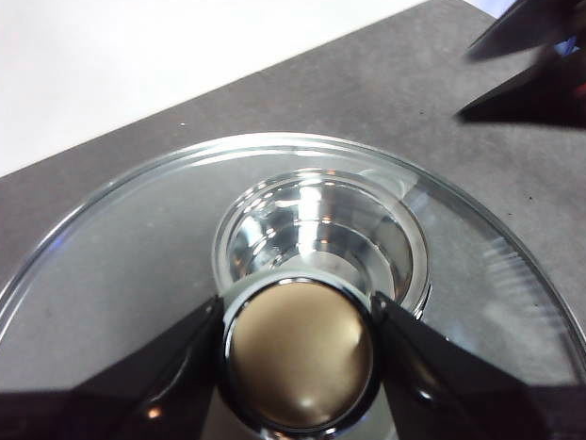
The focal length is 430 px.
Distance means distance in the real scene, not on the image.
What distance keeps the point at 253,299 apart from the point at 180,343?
0.022m

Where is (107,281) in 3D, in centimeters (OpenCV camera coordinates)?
(-25.8, 8.5, 60.1)

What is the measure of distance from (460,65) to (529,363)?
2.034 ft

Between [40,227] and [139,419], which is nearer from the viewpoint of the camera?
[139,419]

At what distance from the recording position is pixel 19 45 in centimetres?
60.1

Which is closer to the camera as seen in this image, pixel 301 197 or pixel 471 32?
pixel 301 197

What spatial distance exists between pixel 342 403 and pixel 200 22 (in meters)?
0.768

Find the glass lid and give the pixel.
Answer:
(112, 268)

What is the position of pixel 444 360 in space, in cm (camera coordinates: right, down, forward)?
(3.1, 2.9, 8.8)

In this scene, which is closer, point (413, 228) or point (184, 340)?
point (184, 340)

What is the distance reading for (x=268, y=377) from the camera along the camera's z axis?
4.04 inches

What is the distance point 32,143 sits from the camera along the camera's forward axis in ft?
2.322

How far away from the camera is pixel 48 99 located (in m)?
0.677

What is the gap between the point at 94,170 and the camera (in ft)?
2.383

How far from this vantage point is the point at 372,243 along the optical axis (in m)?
0.549

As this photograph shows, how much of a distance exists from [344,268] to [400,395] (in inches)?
18.57

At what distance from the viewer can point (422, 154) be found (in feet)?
2.419

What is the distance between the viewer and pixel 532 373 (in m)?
0.518
